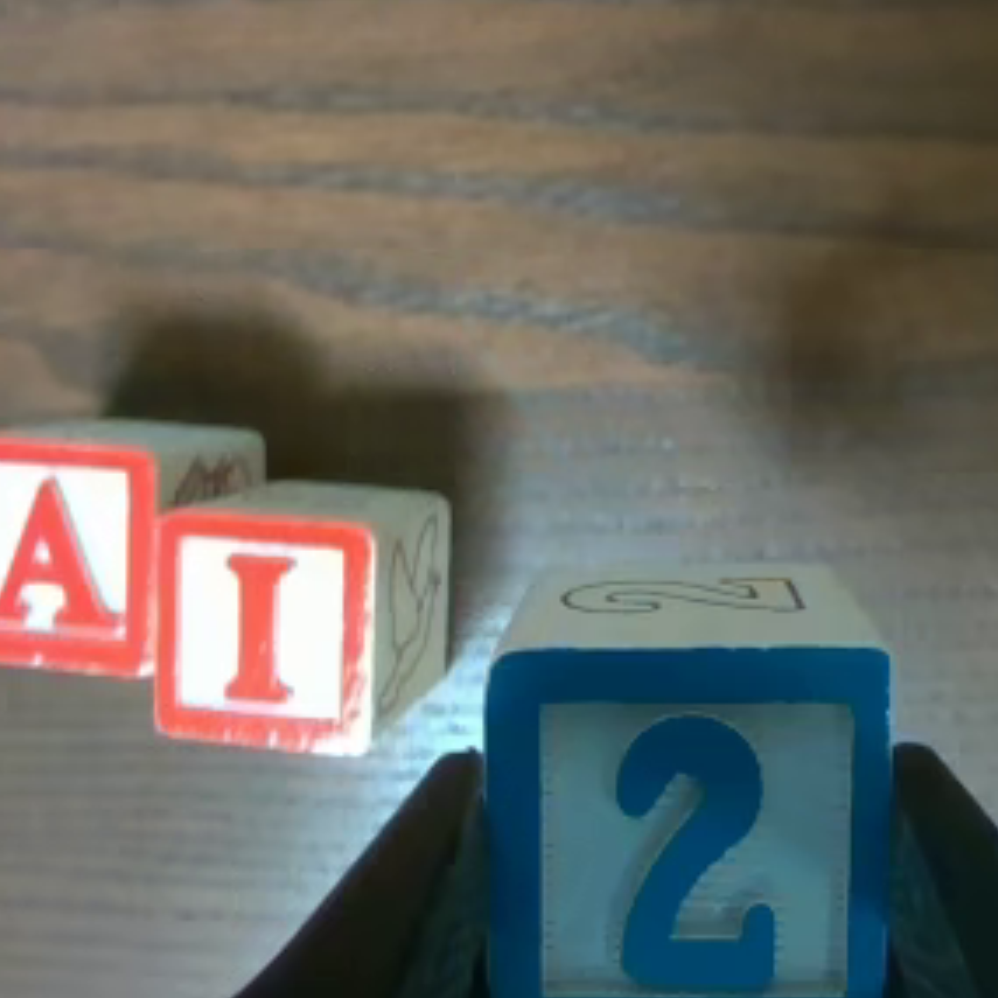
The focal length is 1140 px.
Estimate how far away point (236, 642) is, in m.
0.145
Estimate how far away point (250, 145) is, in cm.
17.1
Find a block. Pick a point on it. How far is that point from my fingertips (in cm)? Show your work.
Where the fingertips would meet: at (666, 843), depth ≈ 9.5 cm
Block: at (691, 677), depth ≈ 7.9 cm
Forward = object depth − fingertip depth = 7.9 − 9.5 = -1.6 cm
Right of the fingertips ≈ 0.2 cm
Down from the fingertips ≈ -1.7 cm
Distance = √(forward² + right² + down²) = √((-1.6)² + 0.2² + (-1.7)²) = 2.3 cm
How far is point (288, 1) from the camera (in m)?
0.169
